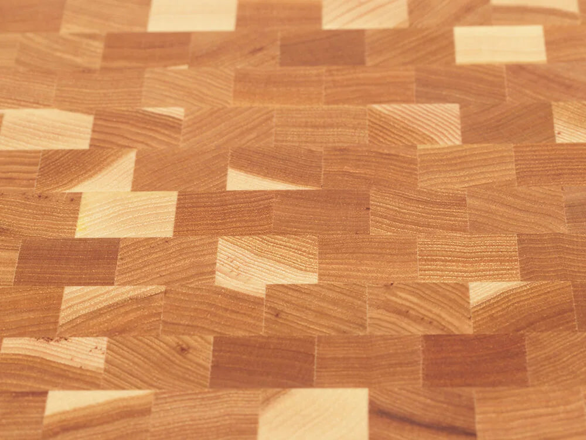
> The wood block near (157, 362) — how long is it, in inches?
1.6 inches
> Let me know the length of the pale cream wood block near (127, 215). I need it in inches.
1.5 inches
